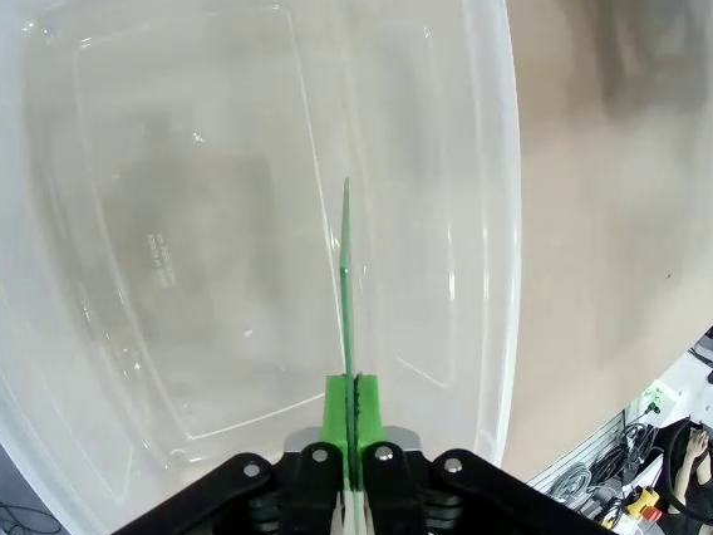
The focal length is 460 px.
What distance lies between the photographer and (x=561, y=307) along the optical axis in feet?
1.217

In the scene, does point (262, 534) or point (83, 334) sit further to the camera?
point (83, 334)

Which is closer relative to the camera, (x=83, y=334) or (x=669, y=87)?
(x=83, y=334)

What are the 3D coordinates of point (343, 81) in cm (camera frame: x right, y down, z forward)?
(-0.7, -9.8, 22.5)

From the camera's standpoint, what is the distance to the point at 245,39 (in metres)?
0.198

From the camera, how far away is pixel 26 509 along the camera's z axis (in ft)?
3.216

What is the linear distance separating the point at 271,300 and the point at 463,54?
0.162 meters

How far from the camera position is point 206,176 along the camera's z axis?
0.700 feet

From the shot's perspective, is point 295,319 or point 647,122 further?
point 647,122

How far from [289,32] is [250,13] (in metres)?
0.022

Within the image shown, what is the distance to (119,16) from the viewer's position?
0.552 ft

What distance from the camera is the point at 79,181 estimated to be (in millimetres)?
187

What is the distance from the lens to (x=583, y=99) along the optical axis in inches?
12.11

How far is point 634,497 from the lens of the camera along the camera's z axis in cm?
97.3

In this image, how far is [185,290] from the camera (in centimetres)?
22.7

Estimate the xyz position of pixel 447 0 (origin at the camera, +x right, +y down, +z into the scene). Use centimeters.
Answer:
(3.6, -10.4, 15.3)

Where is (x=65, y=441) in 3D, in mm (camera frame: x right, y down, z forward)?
(-176, 106, 220)

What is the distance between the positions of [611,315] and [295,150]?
0.371 metres

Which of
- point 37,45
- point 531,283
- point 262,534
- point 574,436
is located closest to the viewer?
point 262,534

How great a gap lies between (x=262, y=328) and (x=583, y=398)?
0.382 m

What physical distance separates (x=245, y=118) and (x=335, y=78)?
52mm

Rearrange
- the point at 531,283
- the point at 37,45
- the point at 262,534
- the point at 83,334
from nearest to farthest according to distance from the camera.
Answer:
1. the point at 262,534
2. the point at 37,45
3. the point at 83,334
4. the point at 531,283

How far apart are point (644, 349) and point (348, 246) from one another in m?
0.458
